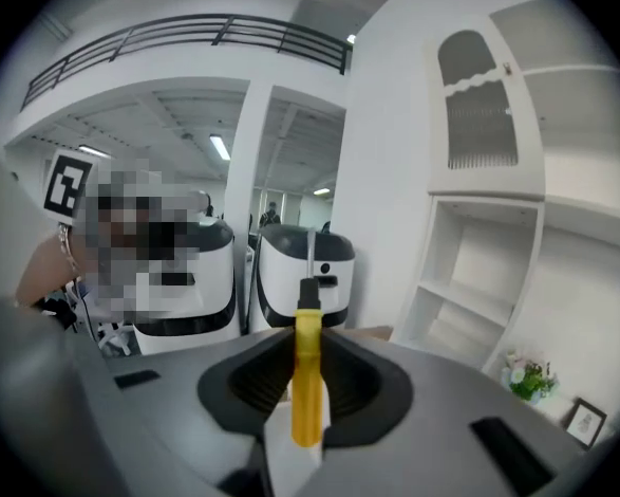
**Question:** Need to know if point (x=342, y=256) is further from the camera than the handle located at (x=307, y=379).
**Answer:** Yes

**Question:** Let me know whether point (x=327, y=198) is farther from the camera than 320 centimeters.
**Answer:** Yes

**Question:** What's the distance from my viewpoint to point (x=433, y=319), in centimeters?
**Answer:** 51.0 centimeters

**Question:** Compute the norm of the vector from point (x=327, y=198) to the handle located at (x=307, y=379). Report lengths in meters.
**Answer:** 6.744 meters

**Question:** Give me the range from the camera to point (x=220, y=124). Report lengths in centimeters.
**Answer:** 204.5 centimeters

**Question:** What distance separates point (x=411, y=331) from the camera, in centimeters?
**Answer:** 45.7 centimeters

